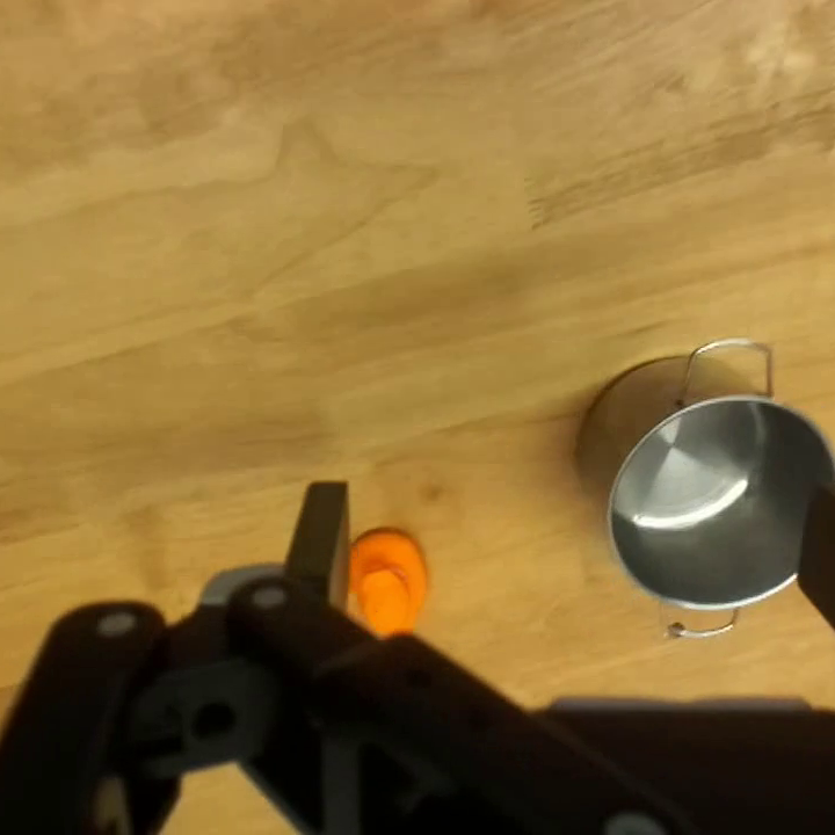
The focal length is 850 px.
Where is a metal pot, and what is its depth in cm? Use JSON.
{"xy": [704, 459], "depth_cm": 40.3}
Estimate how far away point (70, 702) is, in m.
0.09
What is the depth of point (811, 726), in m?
0.09
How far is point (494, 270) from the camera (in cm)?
36.7
